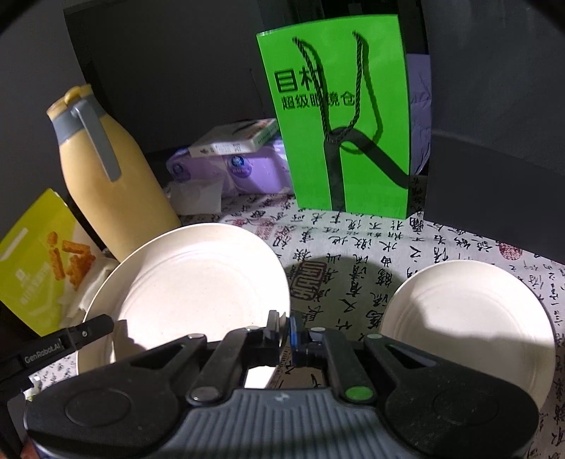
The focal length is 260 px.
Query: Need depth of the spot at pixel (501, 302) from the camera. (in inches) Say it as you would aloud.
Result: Nine inches
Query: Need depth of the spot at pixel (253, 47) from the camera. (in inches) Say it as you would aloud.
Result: Seventy-six inches
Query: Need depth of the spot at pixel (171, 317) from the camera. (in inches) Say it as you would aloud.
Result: Eight inches
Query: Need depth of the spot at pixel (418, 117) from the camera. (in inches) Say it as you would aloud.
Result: Twenty-nine inches
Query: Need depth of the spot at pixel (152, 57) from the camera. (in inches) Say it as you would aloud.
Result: Seventy-nine inches
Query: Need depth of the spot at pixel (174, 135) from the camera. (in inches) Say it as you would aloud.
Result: One hundred nine inches
